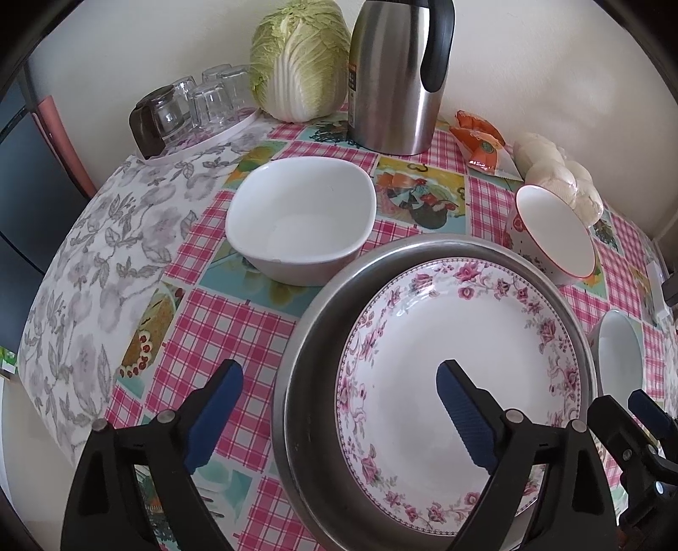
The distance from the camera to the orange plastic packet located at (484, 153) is 264 millimetres.
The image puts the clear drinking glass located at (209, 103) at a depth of 290 millimetres.
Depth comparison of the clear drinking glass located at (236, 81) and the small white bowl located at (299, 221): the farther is the clear drinking glass.
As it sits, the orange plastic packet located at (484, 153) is 45 millimetres tall.
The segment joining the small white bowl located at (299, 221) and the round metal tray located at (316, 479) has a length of 216 millimetres.
